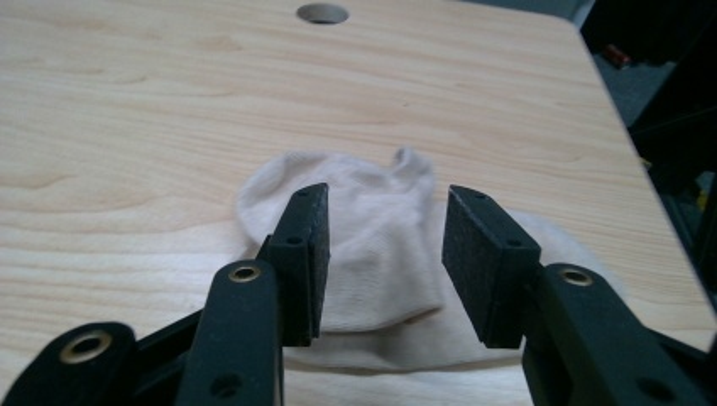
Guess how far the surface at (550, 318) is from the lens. Around 0.065 metres.
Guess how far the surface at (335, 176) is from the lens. Around 0.193 metres.
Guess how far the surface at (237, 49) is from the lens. Around 0.292 metres.
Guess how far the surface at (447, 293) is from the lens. Around 0.165 metres.
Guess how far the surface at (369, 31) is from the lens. Around 0.331 metres.
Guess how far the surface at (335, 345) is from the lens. Around 0.145 metres.
